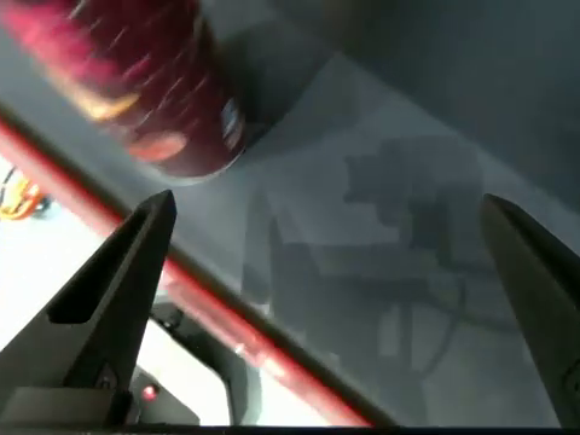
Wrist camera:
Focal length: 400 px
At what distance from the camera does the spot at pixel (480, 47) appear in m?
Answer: 0.240 m.
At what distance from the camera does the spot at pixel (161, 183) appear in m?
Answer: 0.225 m.
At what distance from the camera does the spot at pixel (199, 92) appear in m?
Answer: 0.147 m.
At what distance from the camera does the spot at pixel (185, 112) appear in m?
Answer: 0.149 m.
